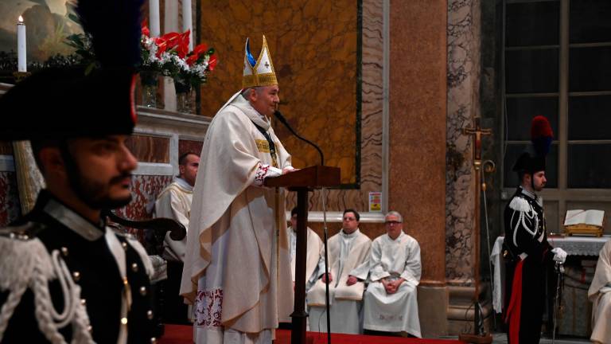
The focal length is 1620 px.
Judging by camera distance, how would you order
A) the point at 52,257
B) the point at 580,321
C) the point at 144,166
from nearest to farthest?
1. the point at 52,257
2. the point at 144,166
3. the point at 580,321

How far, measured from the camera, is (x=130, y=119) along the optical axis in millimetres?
3824

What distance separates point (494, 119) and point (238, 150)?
1076 cm

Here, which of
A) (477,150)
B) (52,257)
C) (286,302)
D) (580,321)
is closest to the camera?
(52,257)

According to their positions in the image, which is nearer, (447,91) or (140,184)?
(140,184)

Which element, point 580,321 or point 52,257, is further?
point 580,321

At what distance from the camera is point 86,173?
3.61 metres

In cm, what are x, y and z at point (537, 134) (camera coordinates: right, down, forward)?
(208, -34, 1455)

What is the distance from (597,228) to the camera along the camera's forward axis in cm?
1787

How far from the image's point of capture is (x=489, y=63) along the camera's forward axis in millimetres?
19609

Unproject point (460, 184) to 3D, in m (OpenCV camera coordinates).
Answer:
(1.70, 0.14, 17.86)

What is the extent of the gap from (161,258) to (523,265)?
12.9 ft

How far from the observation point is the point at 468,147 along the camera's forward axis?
17.8 m

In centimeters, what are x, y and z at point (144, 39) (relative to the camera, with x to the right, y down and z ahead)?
(-122, -100, 1224)

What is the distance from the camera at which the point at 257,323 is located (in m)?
9.32

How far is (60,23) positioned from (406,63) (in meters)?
5.56

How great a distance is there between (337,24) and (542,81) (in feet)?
9.35

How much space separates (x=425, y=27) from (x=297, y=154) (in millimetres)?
2331

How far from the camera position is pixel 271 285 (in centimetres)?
959

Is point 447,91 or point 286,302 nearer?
point 286,302

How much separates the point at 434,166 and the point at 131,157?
14246mm

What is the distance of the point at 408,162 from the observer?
715 inches

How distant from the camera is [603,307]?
13.8 metres
